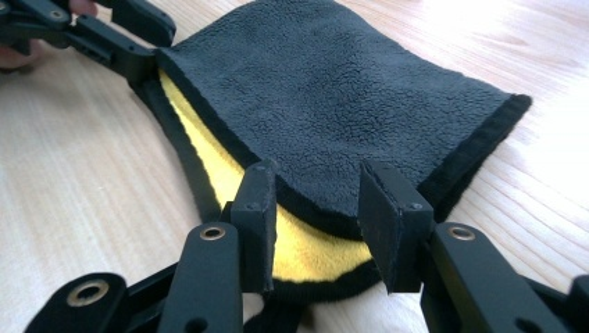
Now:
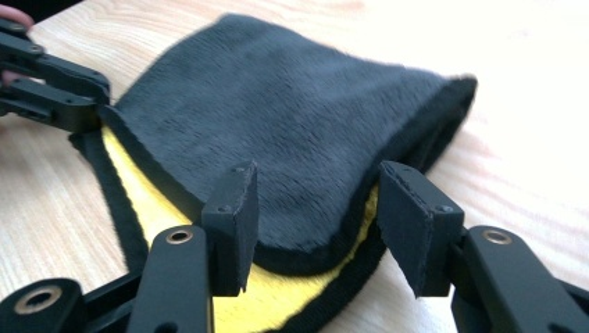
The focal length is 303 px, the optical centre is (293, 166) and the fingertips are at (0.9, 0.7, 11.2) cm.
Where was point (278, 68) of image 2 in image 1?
[345, 50]
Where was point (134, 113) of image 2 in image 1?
[193, 63]
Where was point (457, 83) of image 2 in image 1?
[520, 104]
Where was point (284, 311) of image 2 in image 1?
[338, 267]
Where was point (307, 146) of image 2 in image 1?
[369, 128]
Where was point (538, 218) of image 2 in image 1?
[557, 230]
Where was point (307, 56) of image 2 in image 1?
[374, 44]
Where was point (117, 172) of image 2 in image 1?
[179, 119]
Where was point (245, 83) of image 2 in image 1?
[310, 58]
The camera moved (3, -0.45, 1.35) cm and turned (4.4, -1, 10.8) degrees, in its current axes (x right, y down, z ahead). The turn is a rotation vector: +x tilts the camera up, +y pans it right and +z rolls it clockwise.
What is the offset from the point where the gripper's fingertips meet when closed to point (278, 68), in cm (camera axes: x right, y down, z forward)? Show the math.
In image 1: (345, 50)
Lens distortion: small
Corrected for the turn = (345, 50) rotated by (-4.4, 1, -10.8) degrees = (329, 68)
Parallax in x = 329 - 278 = 51 px
Pixels from centre = 329 - 293 = 36 px
Depth = (focal length * move right - pixels from centre * move ahead) / parallax = (303 * 3 - 36 * 1.35) / 51 = (909 - 48.6) / 51 = 860.4 / 51 = 16.9 cm
Right of the camera = (x - centre x) * depth / focal length = (278 - 293) * 16.9 / 303 = -0.8 cm
Down from the camera = (y - centre y) * depth / focal length = (68 - 166) * 16.9 / 303 = -5.5 cm
From the fingertips = (right, down, depth) - fingertips = (-0.8, -5.5, 16.9) - (0.9, 0.7, 11.2) = (-1.7, -6.2, 5.7) cm
Between the fingers? no
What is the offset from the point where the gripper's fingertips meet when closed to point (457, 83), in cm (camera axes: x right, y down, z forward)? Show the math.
In image 1: (520, 104)
Lens distortion: small
Corrected for the turn = (520, 104) rotated by (-4.4, 1, -10.8) degrees = (511, 86)
Parallax in x = 511 - 457 = 54 px
Pixels from centre = 511 - 293 = 218 px
Depth = (focal length * move right - pixels from centre * move ahead) / parallax = (303 * 3 - 218 * 1.35) / 54 = (909 - 294.3) / 54 = 614.7 / 54 = 11.4 cm
Right of the camera = (x - centre x) * depth / focal length = (457 - 293) * 11.4 / 303 = 6.2 cm
Down from the camera = (y - centre y) * depth / focal length = (83 - 166) * 11.4 / 303 = -3.1 cm
From the fingertips = (right, down, depth) - fingertips = (6.2, -3.1, 11.4) - (0.9, 0.7, 11.2) = (5.3, -3.8, 0.2) cm
Between the fingers? no
